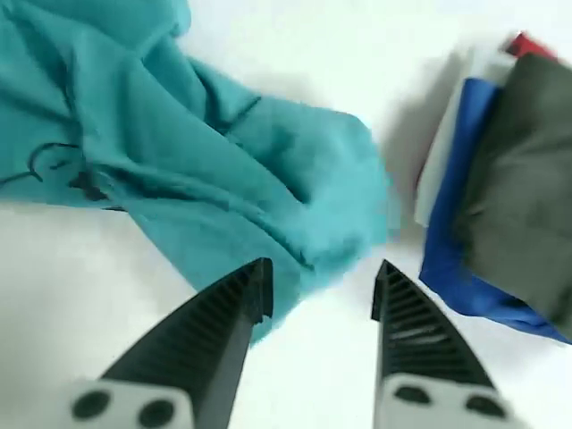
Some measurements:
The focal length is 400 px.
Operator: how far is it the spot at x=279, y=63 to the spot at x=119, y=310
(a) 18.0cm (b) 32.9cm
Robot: (a) 18.0cm
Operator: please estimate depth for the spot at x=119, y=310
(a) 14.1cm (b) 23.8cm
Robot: (b) 23.8cm
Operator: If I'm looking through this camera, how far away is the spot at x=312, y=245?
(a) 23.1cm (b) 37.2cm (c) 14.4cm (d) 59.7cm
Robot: (a) 23.1cm
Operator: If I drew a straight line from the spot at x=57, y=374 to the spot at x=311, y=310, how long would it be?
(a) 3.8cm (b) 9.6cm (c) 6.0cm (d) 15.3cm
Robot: (d) 15.3cm
